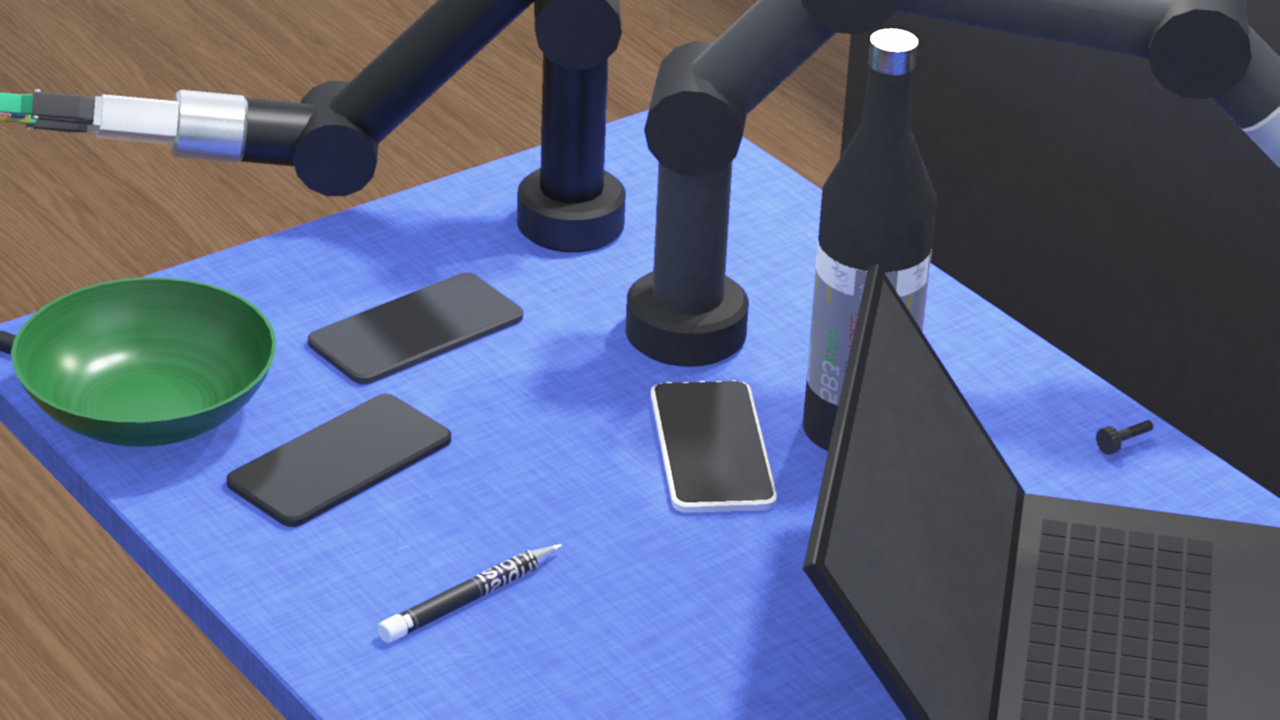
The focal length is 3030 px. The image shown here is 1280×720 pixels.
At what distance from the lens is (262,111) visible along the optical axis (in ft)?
7.387

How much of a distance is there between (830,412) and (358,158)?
0.436m

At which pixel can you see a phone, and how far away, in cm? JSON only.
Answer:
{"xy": [414, 328], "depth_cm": 216.4}

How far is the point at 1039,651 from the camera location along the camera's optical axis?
1.880 meters

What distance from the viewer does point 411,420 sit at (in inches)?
81.46

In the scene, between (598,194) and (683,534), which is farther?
(598,194)

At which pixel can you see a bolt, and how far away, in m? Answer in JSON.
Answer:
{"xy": [1115, 437], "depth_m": 2.070}

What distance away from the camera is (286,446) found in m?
2.038

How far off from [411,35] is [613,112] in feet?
5.356

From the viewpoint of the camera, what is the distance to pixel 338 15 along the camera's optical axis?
13.231 ft

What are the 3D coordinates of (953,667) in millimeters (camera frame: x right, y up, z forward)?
(186, -182, 1796)

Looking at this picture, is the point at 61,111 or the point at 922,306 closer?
the point at 922,306

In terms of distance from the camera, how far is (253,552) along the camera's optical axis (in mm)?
1954

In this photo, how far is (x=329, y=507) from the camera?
1.991 meters

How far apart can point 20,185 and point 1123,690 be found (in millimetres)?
2106

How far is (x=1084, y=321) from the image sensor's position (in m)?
2.450

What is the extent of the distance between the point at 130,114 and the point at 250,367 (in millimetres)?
247

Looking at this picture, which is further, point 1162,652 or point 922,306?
point 922,306

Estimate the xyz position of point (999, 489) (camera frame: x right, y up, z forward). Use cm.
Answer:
(23.5, -8.5, 197.9)
